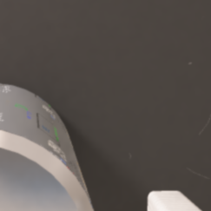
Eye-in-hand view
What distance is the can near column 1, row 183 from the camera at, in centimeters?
15.2 centimeters
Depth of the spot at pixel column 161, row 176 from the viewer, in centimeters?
27.5 centimeters
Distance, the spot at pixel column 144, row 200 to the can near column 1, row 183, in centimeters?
13.6 centimeters
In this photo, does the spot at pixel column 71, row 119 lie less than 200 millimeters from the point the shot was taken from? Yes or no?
no
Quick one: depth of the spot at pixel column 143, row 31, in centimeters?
26.1 centimeters
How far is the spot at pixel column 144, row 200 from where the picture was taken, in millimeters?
276 millimeters
